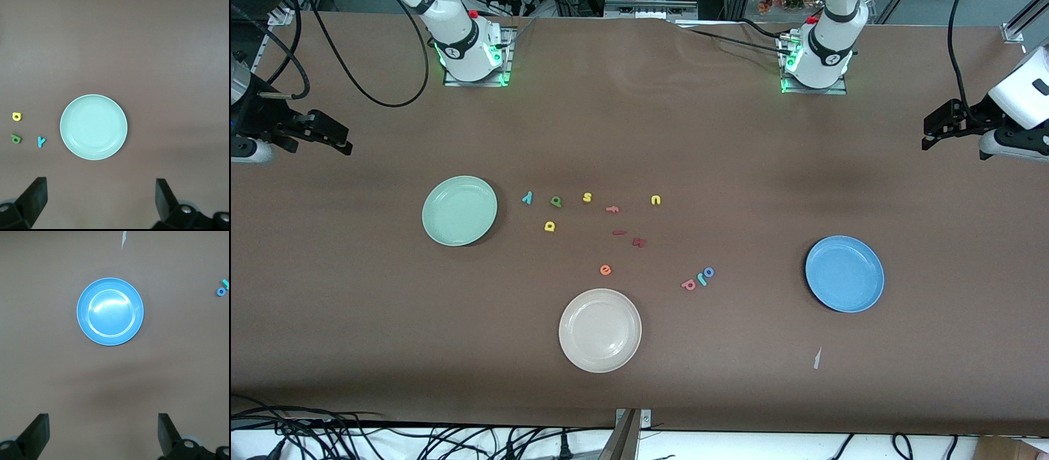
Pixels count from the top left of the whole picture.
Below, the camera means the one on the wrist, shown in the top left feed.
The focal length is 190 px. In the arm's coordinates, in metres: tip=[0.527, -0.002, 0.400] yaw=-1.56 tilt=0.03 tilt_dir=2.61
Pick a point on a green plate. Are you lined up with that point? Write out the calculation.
Green plate: pixel (94, 127)
Spot straight below the gripper: (112, 116)
Gap right in the image ≈ -0.055 m
Gap up in the image ≈ -0.033 m
Image right, in the arm's axes = (cos(yaw), sin(yaw)) = (cos(-1.56), sin(-1.56)) = (0.011, -1.000)
Image up, in the arm's axes = (-sin(yaw), cos(yaw)) = (1.000, 0.011)
Move = gap right × image right + gap up × image up = -0.055 × (0.011, -1.000) + (-0.033) × (1.000, 0.011) = (-0.034, 0.055) m
Target = tip + move = (0.527, -0.002) + (-0.034, 0.055) = (0.493, 0.053) m
Distance to move = √((-0.034)² + 0.055²) = 0.065 m
Lined up (within 0.02 m)? 0.065 ≥ 0.02, so no
